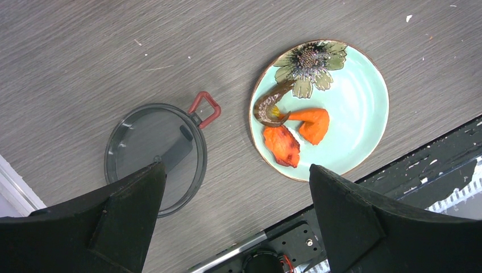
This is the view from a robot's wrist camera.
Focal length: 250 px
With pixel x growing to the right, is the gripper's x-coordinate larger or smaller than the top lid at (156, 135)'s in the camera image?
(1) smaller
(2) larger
(2) larger
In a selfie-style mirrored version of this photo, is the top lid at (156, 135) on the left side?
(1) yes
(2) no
(2) no
